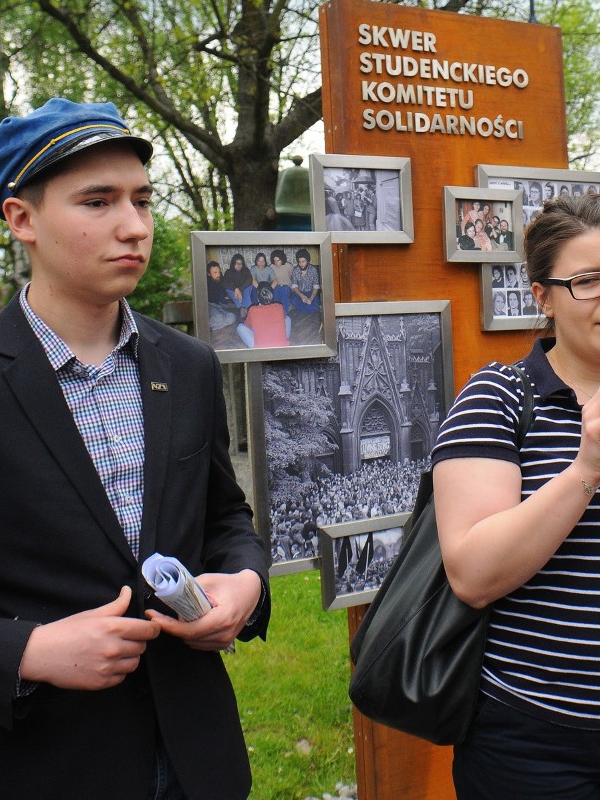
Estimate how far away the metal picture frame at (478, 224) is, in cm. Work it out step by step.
Edge pixels: (443, 224), (522, 224)
Physical size ≈ 25.5 cm
Size in the image = 522 - 443 = 79 px
Focal length ≈ 940 px
Depth = focal length * physical size / size in the image = 940 * 25.5 / 79 = 303.4 cm
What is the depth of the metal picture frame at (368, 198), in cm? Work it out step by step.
Edge pixels: (310, 198), (411, 198)
Physical size ≈ 30.0 cm
Size in the image = 411 - 310 = 101 px
Depth = focal length * physical size / size in the image = 940 * 30.0 / 101 = 279.2 cm
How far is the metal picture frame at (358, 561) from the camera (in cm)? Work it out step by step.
Edge pixels: (365, 519), (365, 605)
Physical size ≈ 26.1 cm
Size in the image = 605 - 519 = 86 px
Depth = focal length * physical size / size in the image = 940 * 26.1 / 86 = 285.3 cm
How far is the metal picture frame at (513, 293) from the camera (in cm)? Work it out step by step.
Edge pixels: (514, 263), (514, 330)
Physical size ≈ 22.5 cm
Size in the image = 330 - 263 = 67 px
Depth = focal length * physical size / size in the image = 940 * 22.5 / 67 = 315.7 cm
